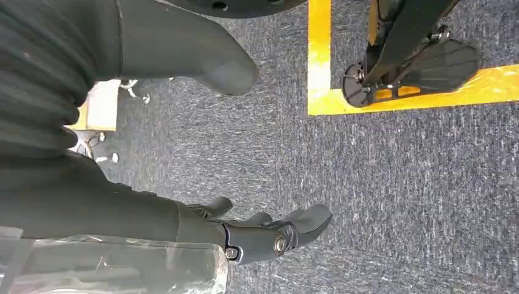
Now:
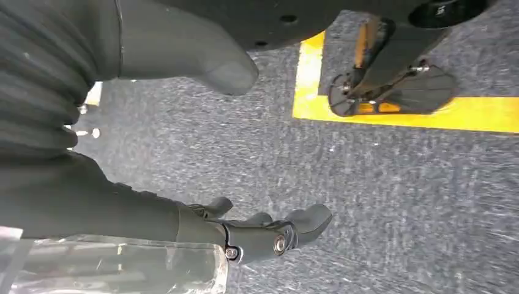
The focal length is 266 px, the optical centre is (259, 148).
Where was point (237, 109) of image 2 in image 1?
[251, 115]
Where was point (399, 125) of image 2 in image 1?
[422, 108]
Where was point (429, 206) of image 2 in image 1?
[468, 189]
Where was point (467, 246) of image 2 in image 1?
[518, 228]
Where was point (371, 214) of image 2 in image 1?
[403, 205]
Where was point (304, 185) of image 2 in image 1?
[328, 183]
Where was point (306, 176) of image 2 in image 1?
[329, 173]
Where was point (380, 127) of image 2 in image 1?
[401, 112]
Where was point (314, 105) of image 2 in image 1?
[328, 100]
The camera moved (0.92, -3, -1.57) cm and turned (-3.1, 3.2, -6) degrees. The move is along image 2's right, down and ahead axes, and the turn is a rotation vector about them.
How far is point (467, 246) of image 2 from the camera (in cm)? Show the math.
Same point in image 1: (518, 228)
Lens distortion: small
Corrected for the turn = (518, 228) rotated by (3.1, -3.2, 6) degrees = (478, 233)
Parallax in y = 233 − 246 = -13 px
Pixels from centre = 233 − 148 = 85 px
Depth = (focal length × move down − pixels from centre × move ahead) / parallax = (266 × (-3) − 85 × (-1.57)) / (-13) = (-798 − (-133.45)) / (-13) = -664.55 / (-13) = 51.1 cm
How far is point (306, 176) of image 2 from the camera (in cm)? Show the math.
Same point in image 1: (329, 173)
Lens distortion: small
Corrected for the turn = (329, 173) rotated by (3.1, -3.2, 6) degrees = (311, 165)
Parallax in y = 165 − 176 = -11 px
Pixels from centre = 165 − 148 = 17 px
Depth = (focal length × move down − pixels from centre × move ahead) / parallax = (266 × (-3) − 17 × (-1.57)) / (-11) = (-798 − (-26.69)) / (-11) = -771.31 / (-11) = 70.1 cm
